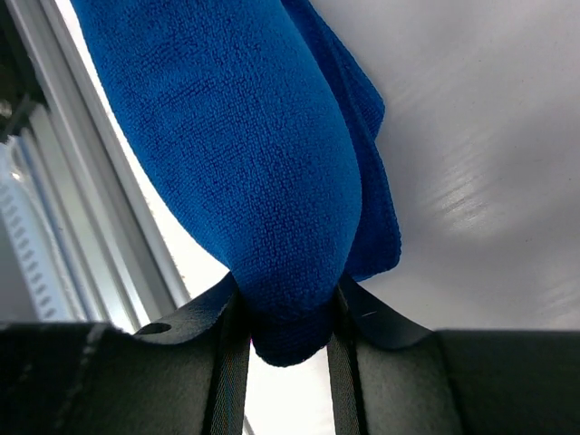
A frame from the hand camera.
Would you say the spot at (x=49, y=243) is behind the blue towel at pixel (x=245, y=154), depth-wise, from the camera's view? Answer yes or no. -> yes
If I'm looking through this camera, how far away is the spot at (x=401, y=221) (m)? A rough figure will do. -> roughly 0.15 meters
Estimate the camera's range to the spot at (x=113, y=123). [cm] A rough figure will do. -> roughly 24 centimeters
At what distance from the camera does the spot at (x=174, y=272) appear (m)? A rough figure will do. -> roughly 0.22 meters
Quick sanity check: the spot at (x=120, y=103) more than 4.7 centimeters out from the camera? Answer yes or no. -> yes
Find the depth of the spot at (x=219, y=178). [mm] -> roughly 103 millimeters
